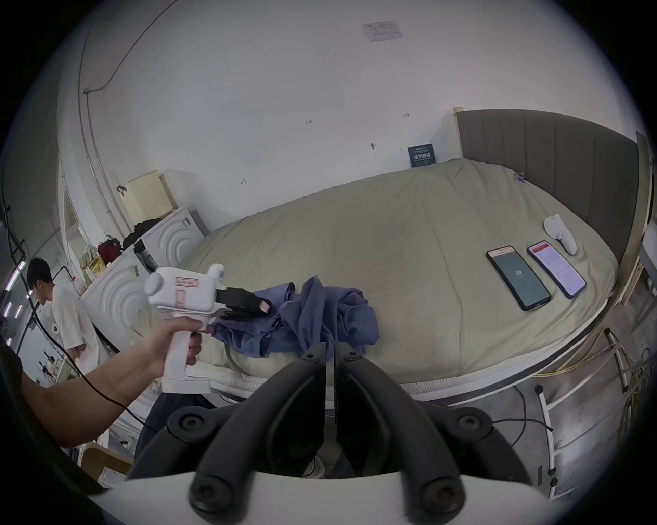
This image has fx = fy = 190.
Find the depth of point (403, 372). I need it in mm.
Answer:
246 millimeters.
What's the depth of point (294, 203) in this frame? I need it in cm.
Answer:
117.1 centimeters.
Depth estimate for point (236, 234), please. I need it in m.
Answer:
1.069 meters.
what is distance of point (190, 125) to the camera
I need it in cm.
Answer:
104.2 centimeters.
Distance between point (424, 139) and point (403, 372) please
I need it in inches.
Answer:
51.7 inches.
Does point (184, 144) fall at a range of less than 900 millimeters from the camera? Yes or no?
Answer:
No.
